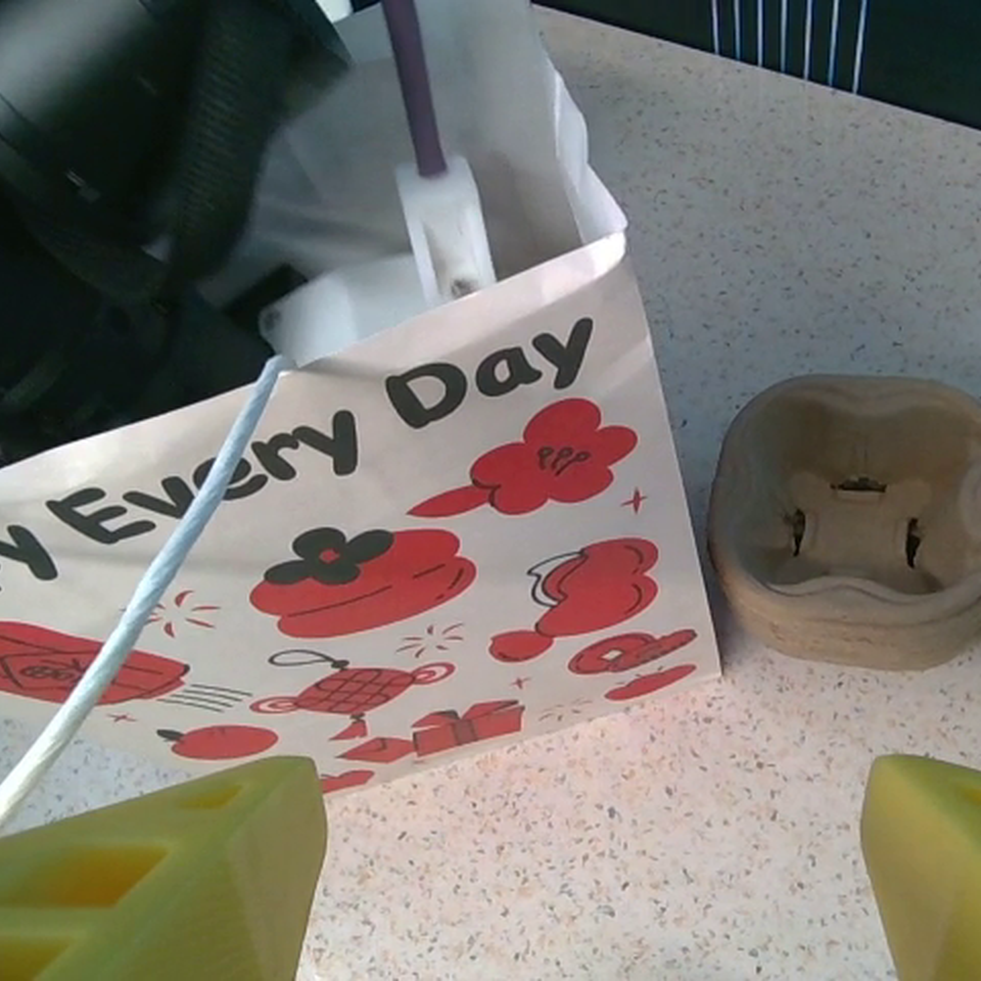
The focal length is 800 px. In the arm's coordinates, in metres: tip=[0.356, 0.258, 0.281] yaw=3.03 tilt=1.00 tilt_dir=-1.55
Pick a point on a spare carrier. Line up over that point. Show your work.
Spare carrier: at (965, 522)
Spot straight below the gripper: (720, 913)
Gap right in the picture ≈ 0.102 m
Gap up in the picture ≈ 0.117 m
Picture right, in the arm's axes = (cos(yaw), sin(yaw)) = (cos(3.03), sin(3.03)) = (-0.994, 0.111)
Picture up, in the arm's axes = (-sin(yaw), cos(yaw)) = (-0.111, -0.994)
Move = gap right × picture right + gap up × picture up = 0.102 × (-0.994, 0.111) + 0.117 × (-0.111, -0.994) = (-0.114, -0.105) m
Target = tip + move = (0.356, 0.258) + (-0.114, -0.105) = (0.242, 0.153) m
Length of the move = √((-0.114)² + (-0.105)²) = 0.155 m
Lined up before the move (within 0.02 m)? 0.155 ≥ 0.02, so no
